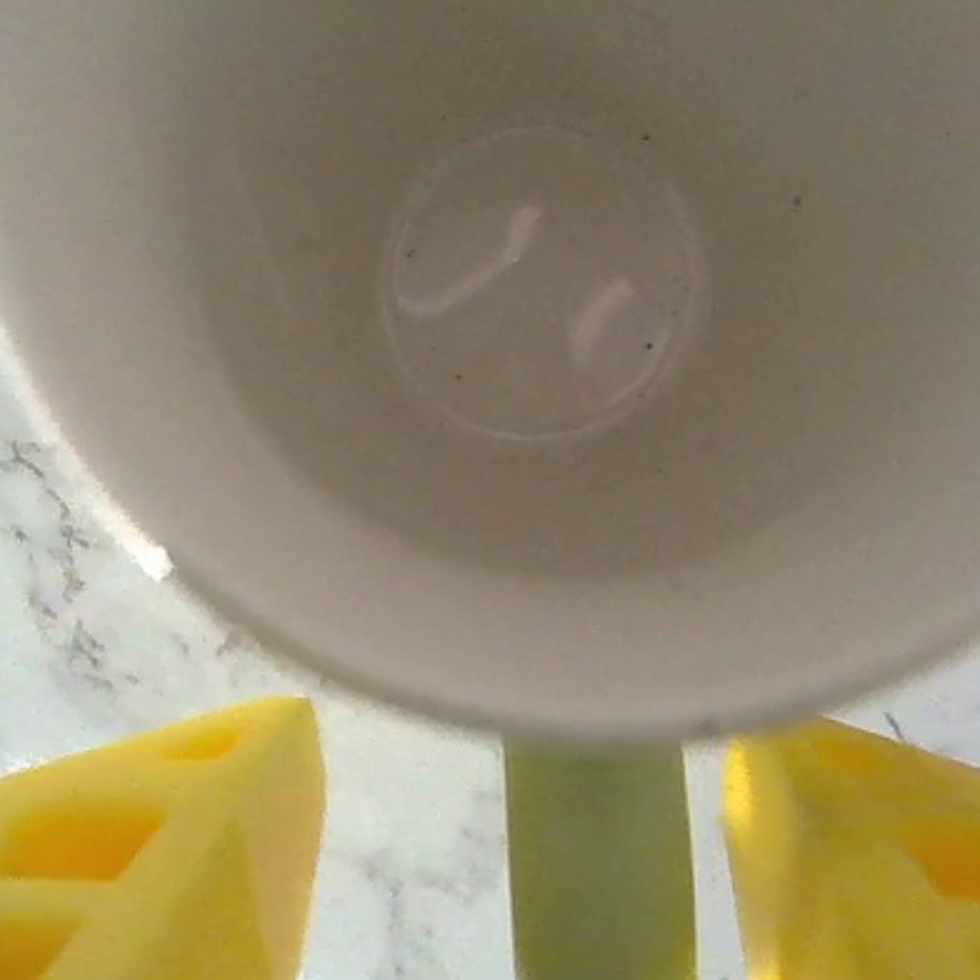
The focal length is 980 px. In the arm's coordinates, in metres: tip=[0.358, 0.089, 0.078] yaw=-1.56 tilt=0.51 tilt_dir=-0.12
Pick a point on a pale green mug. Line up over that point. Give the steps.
Pale green mug: at (546, 303)
Going straight down, the gripper lands at: (526, 753)
Error right in the picture ≈ 0.005 m
Error up in the picture ≈ 0.050 m
Picture right, in the arm's axes = (cos(yaw), sin(yaw)) = (cos(-1.56), sin(-1.56)) = (0.011, -1.000)
Picture up, in the arm's axes = (-sin(yaw), cos(yaw)) = (1.000, 0.011)
Move = error right * picture right + error up * picture up = 0.005 * (0.011, -1.000) + 0.050 * (1.000, 0.011) = (0.050, -0.004) m
New position = tip + move = (0.358, 0.089) + (0.050, -0.004) = (0.408, 0.085) m
Length of the move = sqrt(0.050^2 + (-0.004)^2) = 0.050 m
Already lined up (within 0.02 m)? 0.050 >= 0.02, so no
